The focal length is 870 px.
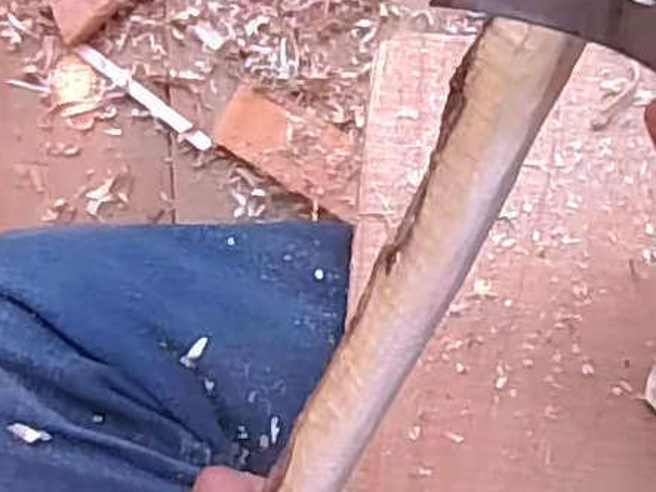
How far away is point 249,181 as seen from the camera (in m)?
0.559

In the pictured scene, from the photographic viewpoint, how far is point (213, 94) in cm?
55.7

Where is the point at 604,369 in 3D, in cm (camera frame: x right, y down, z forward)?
(11.3, 5.0, 35.8)

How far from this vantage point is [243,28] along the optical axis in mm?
550

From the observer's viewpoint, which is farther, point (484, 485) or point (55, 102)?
point (55, 102)

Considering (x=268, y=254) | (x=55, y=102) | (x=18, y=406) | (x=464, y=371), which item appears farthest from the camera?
(x=55, y=102)

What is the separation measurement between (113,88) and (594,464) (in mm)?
379

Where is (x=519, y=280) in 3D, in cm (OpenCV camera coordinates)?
(8.0, 1.4, 36.3)

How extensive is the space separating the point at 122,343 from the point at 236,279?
0.065 meters

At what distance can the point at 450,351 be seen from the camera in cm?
35.9

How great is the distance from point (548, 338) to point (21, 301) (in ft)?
0.684

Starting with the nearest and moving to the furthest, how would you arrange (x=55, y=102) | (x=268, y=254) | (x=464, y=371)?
1. (x=464, y=371)
2. (x=268, y=254)
3. (x=55, y=102)

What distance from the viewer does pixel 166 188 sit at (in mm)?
571

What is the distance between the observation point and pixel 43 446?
1.075ft

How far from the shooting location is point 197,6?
1.800 feet

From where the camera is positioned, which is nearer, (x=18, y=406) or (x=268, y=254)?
(x=18, y=406)

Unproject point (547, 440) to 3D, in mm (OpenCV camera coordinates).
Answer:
(88, 78, 355)

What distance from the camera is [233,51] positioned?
1.807 ft

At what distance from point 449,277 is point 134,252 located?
0.581 feet

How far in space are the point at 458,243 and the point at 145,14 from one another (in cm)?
39.6

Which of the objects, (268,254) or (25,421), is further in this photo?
(268,254)

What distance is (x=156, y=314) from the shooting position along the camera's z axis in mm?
347
